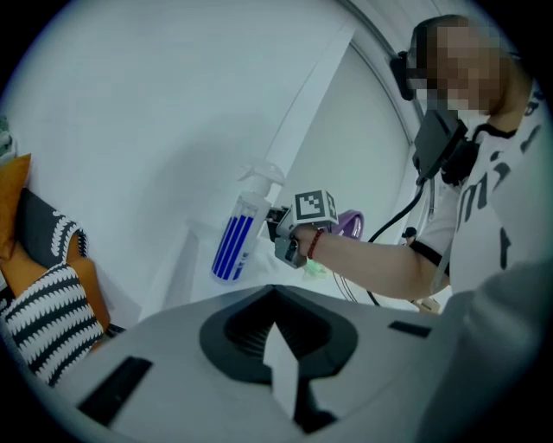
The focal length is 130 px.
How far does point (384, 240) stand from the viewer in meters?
1.286

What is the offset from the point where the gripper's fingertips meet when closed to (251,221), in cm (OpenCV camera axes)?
(-4.7, -5.6, 10.6)

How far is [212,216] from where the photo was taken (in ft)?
1.221

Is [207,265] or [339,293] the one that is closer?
[207,265]

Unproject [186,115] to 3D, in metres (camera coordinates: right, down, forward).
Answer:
(-0.244, -0.294, 0.255)

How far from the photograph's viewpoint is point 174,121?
9.77 inches

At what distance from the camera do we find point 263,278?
0.314 m

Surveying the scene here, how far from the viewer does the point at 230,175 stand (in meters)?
0.358

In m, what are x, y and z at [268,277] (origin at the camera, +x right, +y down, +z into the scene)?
(-0.018, 0.145, 0.329)

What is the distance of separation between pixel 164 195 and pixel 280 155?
372 mm

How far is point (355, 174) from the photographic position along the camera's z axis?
2.617 feet

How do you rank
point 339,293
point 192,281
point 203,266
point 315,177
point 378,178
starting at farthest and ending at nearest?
point 378,178 → point 315,177 → point 339,293 → point 203,266 → point 192,281

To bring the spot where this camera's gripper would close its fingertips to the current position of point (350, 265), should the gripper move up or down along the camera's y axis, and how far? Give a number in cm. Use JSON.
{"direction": "down", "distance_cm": 2.4}

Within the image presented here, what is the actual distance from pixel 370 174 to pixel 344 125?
0.457 meters

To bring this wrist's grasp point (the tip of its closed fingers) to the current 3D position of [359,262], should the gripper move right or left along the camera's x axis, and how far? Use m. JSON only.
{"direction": "right", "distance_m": 0.142}

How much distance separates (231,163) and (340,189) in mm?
704

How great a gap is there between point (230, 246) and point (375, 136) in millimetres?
1291

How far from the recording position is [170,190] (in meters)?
0.303

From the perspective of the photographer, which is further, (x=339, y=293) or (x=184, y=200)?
(x=339, y=293)

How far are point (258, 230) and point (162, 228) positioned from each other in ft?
1.029

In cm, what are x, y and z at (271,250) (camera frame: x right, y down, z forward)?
(-1.2, 9.8, 44.8)

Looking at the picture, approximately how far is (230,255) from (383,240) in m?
1.764

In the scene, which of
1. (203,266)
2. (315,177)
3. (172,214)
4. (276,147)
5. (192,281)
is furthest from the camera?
(315,177)

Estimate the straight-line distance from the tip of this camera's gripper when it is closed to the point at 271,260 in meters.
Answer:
0.303

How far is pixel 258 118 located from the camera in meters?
0.334

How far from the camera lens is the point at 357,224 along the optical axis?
38.6 cm

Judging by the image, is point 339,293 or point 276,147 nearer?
point 276,147
